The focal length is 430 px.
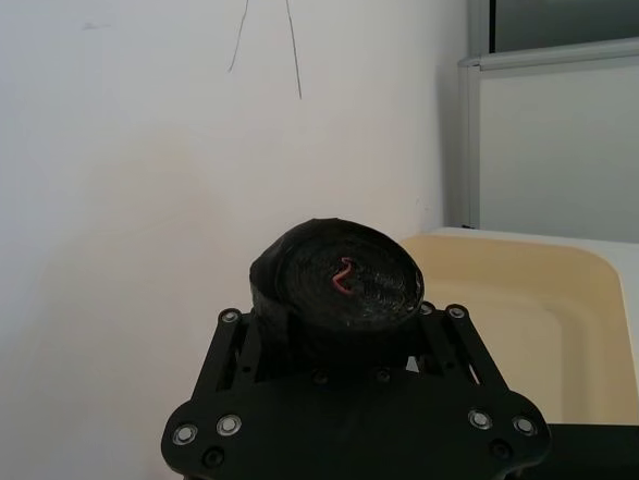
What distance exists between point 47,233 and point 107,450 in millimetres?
112

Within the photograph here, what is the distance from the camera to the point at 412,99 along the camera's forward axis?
658mm

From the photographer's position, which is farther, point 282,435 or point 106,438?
point 106,438

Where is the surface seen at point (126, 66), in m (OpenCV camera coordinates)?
(-0.097, -0.087, 0.216)

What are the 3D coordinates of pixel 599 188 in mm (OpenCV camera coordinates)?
(577, -105, 864)

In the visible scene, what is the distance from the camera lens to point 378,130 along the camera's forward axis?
0.546 meters

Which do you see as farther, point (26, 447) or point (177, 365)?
point (177, 365)

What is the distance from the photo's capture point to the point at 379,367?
12.0cm

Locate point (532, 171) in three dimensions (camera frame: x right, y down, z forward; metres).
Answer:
(0.458, -0.147, 0.906)

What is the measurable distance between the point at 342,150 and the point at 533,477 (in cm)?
39.0

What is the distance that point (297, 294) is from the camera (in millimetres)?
124

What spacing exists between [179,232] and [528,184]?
0.864 m

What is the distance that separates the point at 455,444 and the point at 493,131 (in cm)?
92.3

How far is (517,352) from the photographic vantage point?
0.466m

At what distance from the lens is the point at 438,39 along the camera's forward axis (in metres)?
0.767

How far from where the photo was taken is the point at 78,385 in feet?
0.656

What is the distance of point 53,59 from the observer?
184mm

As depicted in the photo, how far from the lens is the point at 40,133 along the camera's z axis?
182 mm

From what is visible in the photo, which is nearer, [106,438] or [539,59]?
[106,438]

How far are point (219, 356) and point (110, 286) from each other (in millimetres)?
106

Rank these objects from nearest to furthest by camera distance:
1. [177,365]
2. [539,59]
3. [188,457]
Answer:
[188,457] → [177,365] → [539,59]

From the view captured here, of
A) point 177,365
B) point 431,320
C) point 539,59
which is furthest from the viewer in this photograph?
point 539,59

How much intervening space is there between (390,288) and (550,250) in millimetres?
456
